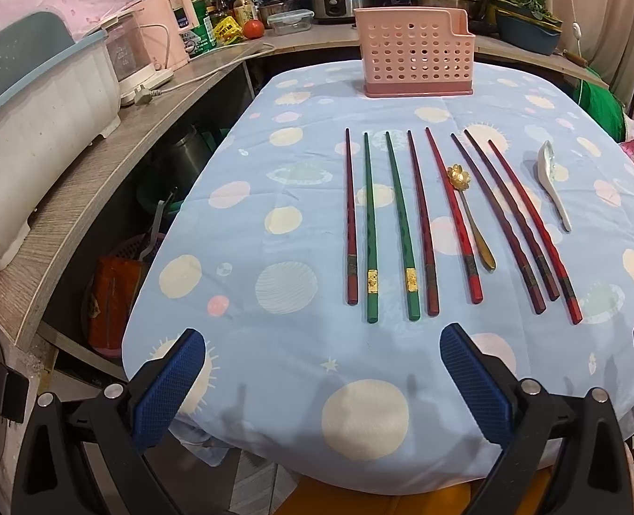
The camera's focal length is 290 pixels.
Say the depth of the pink perforated holder near (416, 52).
32.7 cm

Which is nearer to us in this shot, point (423, 125) or the white ceramic spoon near (554, 183)?
the white ceramic spoon near (554, 183)

Which is at less depth: the wooden counter near (99, 183) or point (351, 346)?
point (351, 346)

Next: depth of point (250, 481) minus depth of point (219, 278).
37.3 cm

